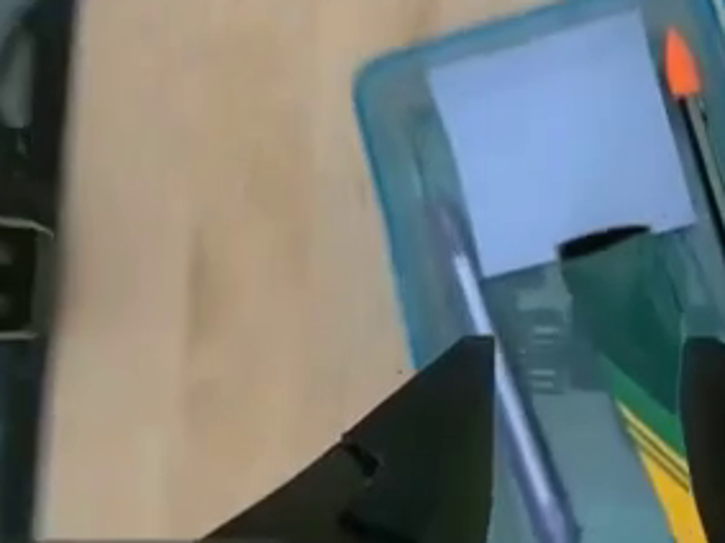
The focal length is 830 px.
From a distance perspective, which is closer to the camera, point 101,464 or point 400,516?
point 400,516

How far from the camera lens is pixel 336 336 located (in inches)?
12.46

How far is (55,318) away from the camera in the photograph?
354 mm

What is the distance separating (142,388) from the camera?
0.342 meters

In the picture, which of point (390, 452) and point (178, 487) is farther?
point (178, 487)

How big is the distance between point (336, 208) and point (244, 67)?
6.7 cm

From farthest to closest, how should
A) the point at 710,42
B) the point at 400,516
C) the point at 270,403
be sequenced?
the point at 270,403 > the point at 710,42 > the point at 400,516

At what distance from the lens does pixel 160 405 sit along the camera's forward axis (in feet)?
1.113

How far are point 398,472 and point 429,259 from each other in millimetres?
237

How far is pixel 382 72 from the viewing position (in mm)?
312

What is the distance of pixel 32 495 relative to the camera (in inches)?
13.97

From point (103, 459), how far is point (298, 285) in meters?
0.103

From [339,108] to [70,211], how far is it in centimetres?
11.7

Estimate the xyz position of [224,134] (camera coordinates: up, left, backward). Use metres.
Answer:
(0.053, 0.052, -0.333)

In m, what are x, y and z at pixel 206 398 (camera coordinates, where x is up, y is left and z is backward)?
(-0.047, 0.057, -0.333)

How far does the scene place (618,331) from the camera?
0.700ft

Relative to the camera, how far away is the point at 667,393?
8.20 inches

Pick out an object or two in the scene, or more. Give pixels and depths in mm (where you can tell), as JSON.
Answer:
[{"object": "yellow-green crayon box", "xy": [641, 359], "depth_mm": 211}, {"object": "pink-purple pen", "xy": [511, 400]}]
